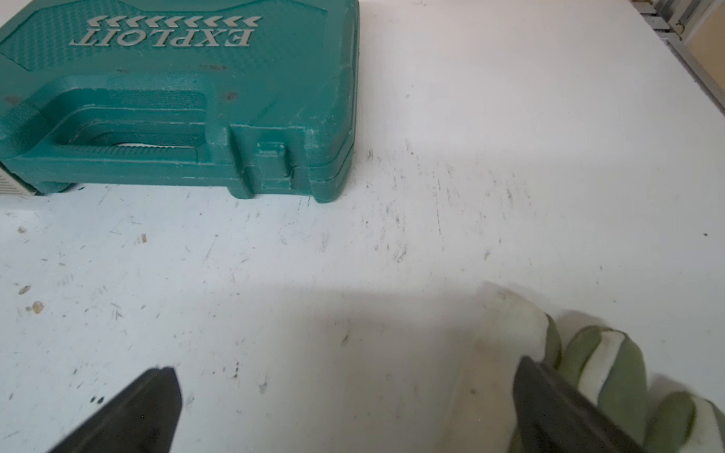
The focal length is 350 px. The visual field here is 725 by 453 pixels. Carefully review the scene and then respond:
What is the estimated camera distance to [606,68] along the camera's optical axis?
305 mm

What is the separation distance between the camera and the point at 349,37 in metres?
0.215

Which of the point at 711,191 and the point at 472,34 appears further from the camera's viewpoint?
the point at 472,34

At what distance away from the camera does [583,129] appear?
26.1cm

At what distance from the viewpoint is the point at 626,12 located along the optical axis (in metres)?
0.362

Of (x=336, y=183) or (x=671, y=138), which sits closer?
(x=336, y=183)

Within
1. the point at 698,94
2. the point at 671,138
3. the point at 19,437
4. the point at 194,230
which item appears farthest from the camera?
the point at 698,94

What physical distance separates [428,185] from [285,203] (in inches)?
3.51

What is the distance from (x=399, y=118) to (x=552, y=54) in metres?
0.164

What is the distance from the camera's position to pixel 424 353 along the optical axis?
6.70 inches

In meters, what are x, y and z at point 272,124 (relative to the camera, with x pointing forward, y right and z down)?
(0.166, -0.045, -0.047)

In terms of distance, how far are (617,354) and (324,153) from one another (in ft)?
0.485

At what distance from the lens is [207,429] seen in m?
0.148

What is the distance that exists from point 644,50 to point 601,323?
27.1 cm

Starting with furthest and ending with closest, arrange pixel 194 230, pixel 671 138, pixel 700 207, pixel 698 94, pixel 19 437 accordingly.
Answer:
pixel 698 94 → pixel 671 138 → pixel 700 207 → pixel 194 230 → pixel 19 437

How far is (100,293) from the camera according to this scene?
17.3 centimetres

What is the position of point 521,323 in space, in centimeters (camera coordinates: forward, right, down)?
(16.6, 6.9, 3.9)

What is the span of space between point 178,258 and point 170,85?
0.295 feet

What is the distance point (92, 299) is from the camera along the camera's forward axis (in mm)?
171

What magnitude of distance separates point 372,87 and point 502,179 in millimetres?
119

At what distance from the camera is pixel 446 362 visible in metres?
0.169

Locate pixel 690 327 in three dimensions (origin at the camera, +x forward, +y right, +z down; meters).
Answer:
(0.186, 0.154, 0.043)

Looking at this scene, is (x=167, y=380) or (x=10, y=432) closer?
(x=167, y=380)
